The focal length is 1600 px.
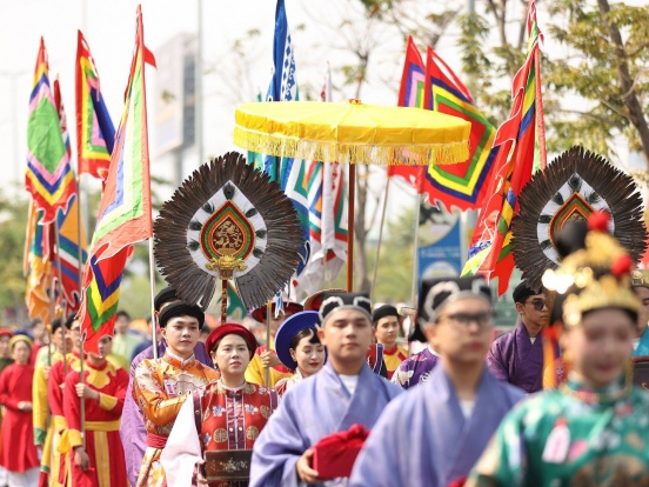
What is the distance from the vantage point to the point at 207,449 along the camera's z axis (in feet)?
27.6

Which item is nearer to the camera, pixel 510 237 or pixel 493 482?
pixel 493 482

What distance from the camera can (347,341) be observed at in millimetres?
6701

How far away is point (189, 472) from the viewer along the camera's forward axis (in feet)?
27.9

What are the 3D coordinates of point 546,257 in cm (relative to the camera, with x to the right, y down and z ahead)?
(122, 7, 884)

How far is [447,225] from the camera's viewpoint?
21.7 m

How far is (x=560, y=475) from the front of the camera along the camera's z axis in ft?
14.1

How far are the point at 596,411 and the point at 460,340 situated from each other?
93cm

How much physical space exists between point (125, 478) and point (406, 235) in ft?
194

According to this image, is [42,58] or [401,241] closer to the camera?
[42,58]

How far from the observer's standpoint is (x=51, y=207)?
14.7 meters

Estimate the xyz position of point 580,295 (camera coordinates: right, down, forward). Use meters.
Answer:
(0.72, 0.15, 4.53)

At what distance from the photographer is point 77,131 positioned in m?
13.2

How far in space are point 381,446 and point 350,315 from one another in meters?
1.57

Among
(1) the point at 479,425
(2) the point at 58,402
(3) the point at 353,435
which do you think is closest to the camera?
(1) the point at 479,425

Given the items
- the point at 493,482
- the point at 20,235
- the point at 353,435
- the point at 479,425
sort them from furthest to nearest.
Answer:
the point at 20,235 > the point at 353,435 > the point at 479,425 > the point at 493,482

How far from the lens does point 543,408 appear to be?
4375 mm

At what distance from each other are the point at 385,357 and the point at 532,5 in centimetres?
321

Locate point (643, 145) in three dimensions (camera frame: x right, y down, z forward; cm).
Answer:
(298, -92, 1500)

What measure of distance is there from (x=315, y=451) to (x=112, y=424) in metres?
6.14

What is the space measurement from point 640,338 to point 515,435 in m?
4.83

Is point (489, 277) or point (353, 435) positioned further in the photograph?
point (489, 277)

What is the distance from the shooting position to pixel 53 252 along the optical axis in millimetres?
15176
